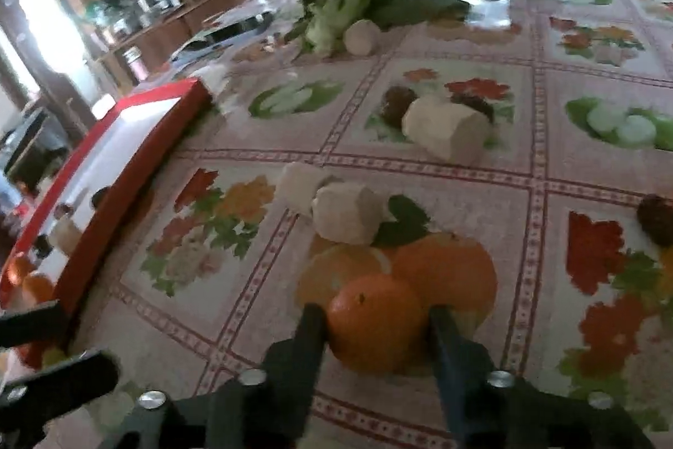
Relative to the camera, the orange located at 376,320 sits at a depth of 10.5 centimeters.
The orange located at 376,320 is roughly 3.3 centimeters across.
